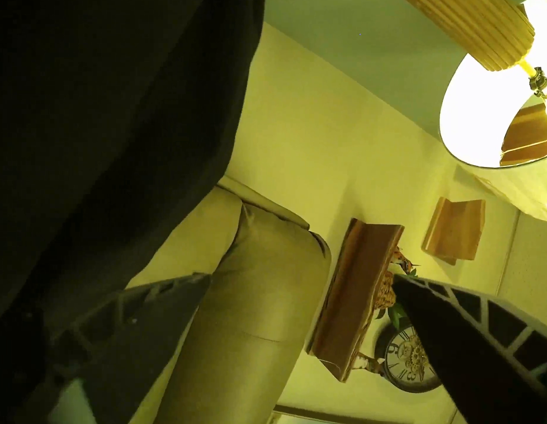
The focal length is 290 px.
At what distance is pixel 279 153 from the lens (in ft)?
3.870

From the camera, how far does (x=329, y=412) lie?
1.213 m

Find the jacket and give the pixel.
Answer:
(70, 74)

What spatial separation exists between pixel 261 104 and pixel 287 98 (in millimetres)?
118

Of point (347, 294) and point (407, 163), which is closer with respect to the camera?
point (347, 294)

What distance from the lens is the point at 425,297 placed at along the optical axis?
90 millimetres

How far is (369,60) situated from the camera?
111.6cm

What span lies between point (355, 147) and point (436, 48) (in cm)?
51.7

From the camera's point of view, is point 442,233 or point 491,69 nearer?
point 491,69

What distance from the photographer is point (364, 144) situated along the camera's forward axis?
129.3cm

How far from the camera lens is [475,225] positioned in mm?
1207

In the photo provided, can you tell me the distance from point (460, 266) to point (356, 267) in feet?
2.387

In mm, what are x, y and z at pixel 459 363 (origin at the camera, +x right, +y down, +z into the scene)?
(52, 43, 71)

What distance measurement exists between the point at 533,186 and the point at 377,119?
98.3 cm

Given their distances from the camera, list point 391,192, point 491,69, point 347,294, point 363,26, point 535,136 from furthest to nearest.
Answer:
point 391,192
point 347,294
point 363,26
point 535,136
point 491,69

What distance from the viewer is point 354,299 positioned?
110.3 centimetres

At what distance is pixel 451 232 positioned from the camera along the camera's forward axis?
1.319 m

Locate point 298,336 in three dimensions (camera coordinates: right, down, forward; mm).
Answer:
(54, 290, 659)
